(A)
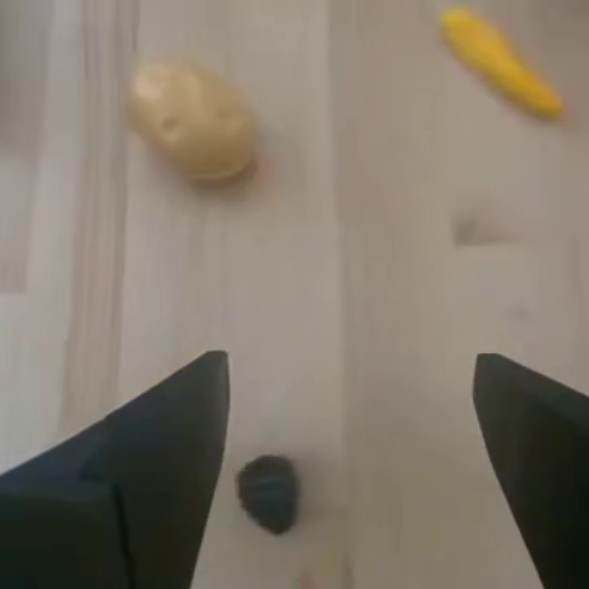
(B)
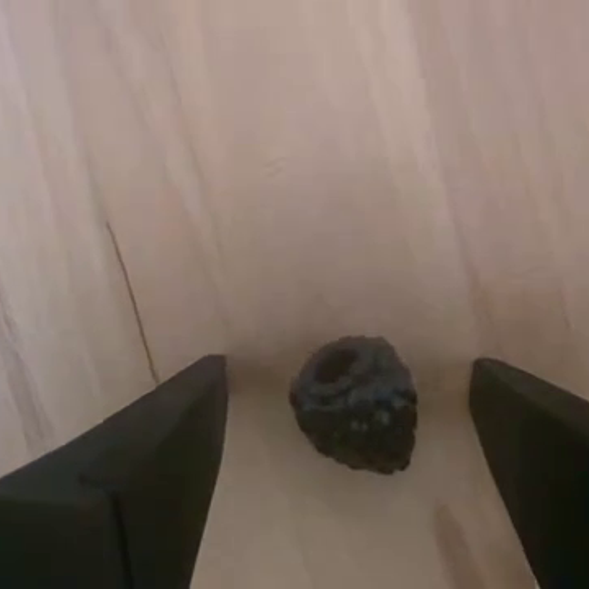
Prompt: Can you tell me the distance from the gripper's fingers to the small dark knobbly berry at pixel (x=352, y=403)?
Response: Approximately 20 millimetres.

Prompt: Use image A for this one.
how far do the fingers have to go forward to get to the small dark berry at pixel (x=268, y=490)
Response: Approximately 51 millimetres.

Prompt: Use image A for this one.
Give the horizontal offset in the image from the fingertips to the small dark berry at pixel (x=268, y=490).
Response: Left: 25 millimetres.

